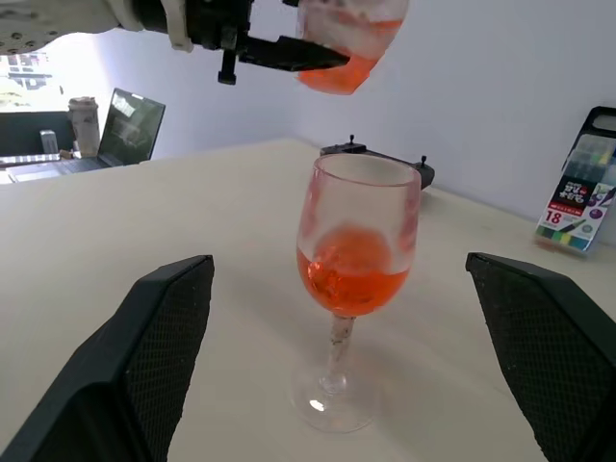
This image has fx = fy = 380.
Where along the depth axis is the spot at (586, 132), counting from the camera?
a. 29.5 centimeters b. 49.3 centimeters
b
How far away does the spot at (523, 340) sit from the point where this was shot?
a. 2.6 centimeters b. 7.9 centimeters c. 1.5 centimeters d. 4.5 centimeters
b
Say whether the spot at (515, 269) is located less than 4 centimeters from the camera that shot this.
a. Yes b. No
b
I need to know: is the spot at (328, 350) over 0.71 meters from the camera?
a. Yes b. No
b
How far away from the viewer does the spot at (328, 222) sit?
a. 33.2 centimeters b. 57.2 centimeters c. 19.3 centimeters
c
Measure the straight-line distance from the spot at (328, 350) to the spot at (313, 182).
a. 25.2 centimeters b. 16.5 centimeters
b
